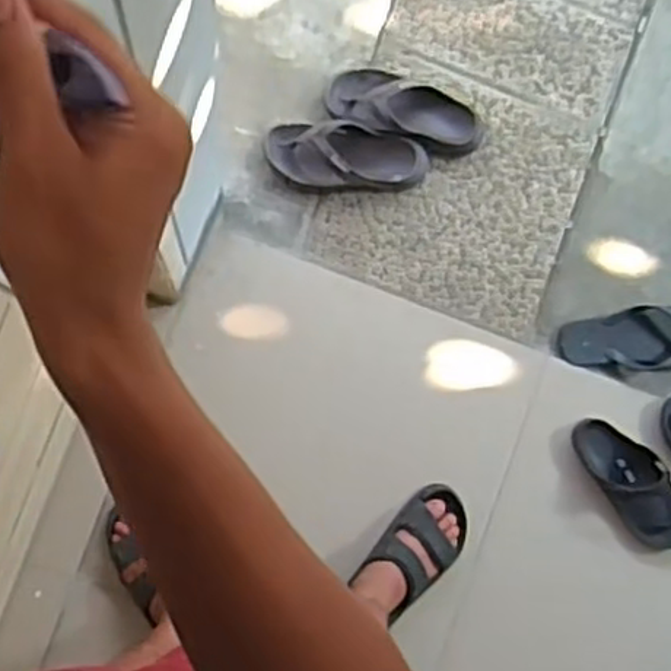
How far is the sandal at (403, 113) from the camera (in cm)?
154.7
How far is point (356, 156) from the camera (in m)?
1.508
